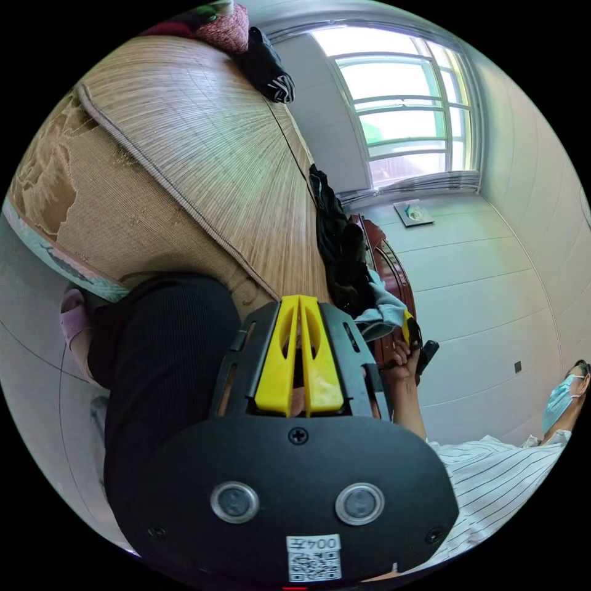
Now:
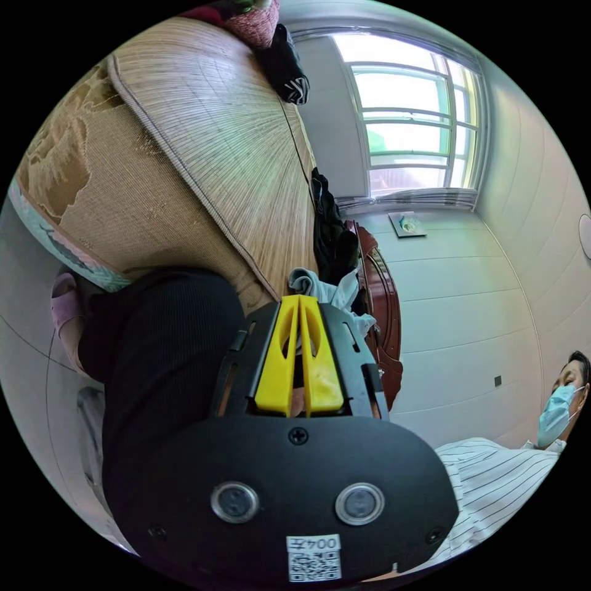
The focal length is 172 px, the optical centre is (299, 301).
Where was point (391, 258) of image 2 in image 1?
[400, 249]
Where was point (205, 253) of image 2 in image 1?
[190, 254]
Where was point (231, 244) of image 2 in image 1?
[215, 240]
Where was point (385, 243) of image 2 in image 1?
[393, 234]
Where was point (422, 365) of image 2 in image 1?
[441, 357]
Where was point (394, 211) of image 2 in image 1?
[399, 200]
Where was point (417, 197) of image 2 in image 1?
[420, 184]
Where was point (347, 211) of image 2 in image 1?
[351, 205]
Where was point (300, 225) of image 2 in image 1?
[298, 220]
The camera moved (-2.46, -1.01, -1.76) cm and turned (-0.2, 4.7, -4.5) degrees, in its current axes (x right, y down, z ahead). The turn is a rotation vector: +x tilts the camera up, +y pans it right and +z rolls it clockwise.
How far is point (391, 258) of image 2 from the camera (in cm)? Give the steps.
In image 1: (400, 249)
Lens distortion: too large to triangulate
Estimated depth ≈ 188.2 cm
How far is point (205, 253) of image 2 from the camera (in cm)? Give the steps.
In image 1: (190, 254)
Lens distortion: too large to triangulate
Estimated depth ≈ 17.5 cm
